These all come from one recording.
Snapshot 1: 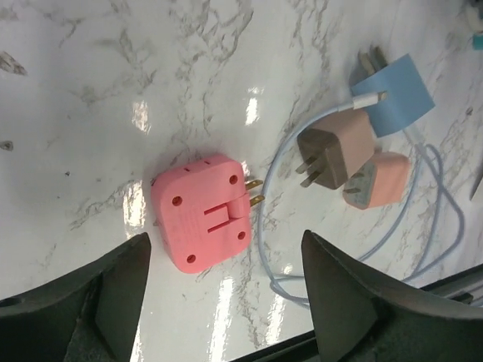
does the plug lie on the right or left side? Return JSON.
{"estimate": "right"}
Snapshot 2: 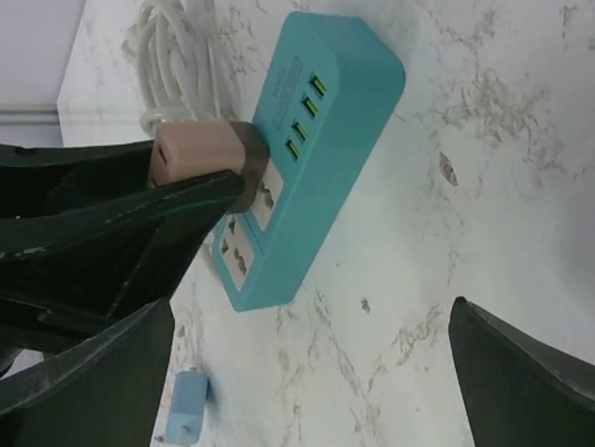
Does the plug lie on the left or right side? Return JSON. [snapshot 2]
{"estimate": "left"}
